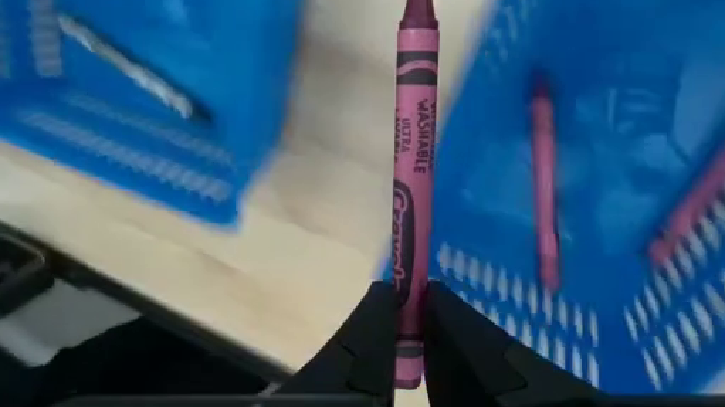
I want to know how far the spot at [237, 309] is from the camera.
28.4 centimeters.
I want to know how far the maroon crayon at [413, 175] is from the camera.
9.5 centimeters.
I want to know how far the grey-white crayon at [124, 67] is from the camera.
23.0 centimeters.
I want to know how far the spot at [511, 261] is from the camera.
20.8 centimeters.
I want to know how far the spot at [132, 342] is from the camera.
31.4 centimeters.
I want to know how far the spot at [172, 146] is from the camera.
22.0 centimeters.
